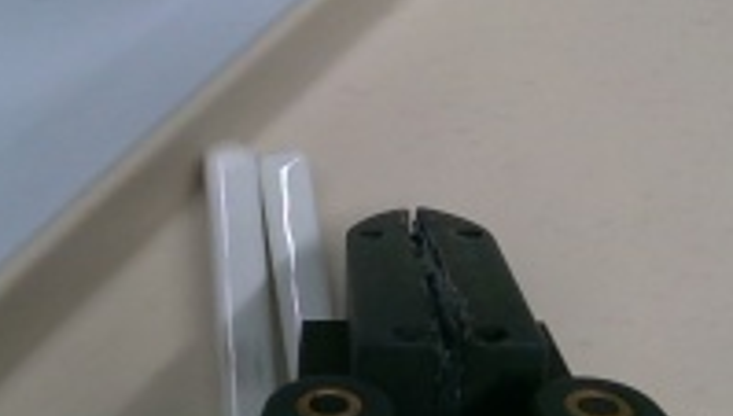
Q1. Work out how far the thin white strip near (244, 285) is from the camera's viewpoint. [cm] Round it. Just the number. Not visible? Then just say 'unknown'.
A1. 11

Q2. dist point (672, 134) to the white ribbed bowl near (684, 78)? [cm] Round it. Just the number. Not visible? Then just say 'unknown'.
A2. unknown

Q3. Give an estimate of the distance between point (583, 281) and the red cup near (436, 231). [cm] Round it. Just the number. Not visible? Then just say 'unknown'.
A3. unknown

